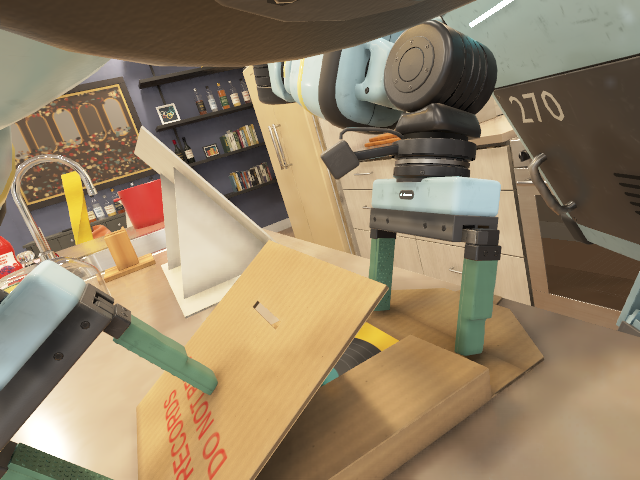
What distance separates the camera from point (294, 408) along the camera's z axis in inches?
7.75

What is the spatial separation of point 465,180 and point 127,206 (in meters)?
1.849

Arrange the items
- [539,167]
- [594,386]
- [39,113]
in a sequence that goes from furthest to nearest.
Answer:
[39,113] → [539,167] → [594,386]

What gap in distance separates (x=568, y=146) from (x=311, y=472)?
0.450 metres

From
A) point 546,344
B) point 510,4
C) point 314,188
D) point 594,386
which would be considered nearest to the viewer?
point 594,386

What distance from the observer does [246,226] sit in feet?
2.183

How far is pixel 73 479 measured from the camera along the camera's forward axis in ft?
0.785

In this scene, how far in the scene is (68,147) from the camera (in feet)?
13.326

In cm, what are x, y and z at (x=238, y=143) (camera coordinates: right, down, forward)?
(-96.9, -114.7, 462.8)

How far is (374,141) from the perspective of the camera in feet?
8.363

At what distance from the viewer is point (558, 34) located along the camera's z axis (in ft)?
1.151

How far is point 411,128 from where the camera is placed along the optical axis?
314mm

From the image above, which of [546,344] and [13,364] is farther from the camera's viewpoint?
[546,344]

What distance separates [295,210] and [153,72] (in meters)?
2.525

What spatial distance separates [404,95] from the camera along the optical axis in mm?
315

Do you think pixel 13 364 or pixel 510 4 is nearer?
pixel 13 364

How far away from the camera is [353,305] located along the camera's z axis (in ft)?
0.713

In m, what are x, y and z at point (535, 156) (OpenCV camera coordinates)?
(0.290, -0.112, 0.523)

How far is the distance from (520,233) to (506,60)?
1227 millimetres

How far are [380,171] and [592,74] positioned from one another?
1.845 meters

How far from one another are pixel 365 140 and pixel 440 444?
2.572m

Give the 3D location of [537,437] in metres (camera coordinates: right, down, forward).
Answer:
(0.124, 0.112, 0.222)

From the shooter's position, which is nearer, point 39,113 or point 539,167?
point 539,167
